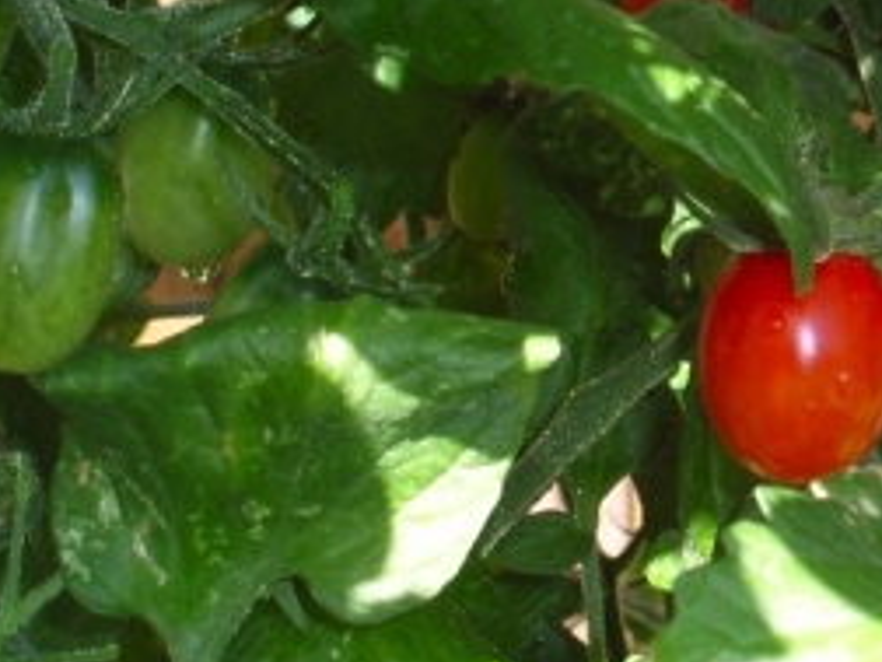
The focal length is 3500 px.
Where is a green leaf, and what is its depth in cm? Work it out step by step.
Location: (285, 464)
Endpoints: (54, 527), (533, 397)
Apparent span = √((533 − 54)² + (527 − 397)²) = 496 px
Physical span ≈ 6.9 cm
Depth = focal length × physical span ÷ apparent span = 3500 × 6.9 ÷ 496 = 48.7 cm
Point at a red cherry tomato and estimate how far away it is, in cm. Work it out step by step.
Location: (799, 362)
Endpoints: (785, 481), (817, 264)
Apparent span = √((817 − 785)² + (481 − 264)²) = 219 px
Physical span ≈ 3.1 cm
Depth = focal length × physical span ÷ apparent span = 3500 × 3.1 ÷ 219 = 49.5 cm
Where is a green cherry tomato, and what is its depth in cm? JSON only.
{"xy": [22, 250], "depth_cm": 46.9}
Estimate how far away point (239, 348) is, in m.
0.475
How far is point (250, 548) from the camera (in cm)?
49.8
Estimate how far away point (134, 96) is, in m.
0.479
